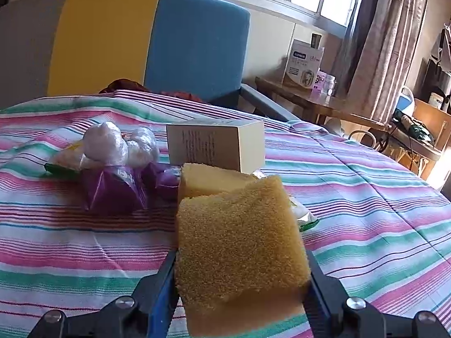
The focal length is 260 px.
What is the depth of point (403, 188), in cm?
41.8
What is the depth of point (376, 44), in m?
1.177
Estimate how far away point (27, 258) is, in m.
0.126
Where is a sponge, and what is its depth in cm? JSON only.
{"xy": [239, 250], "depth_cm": 10.1}
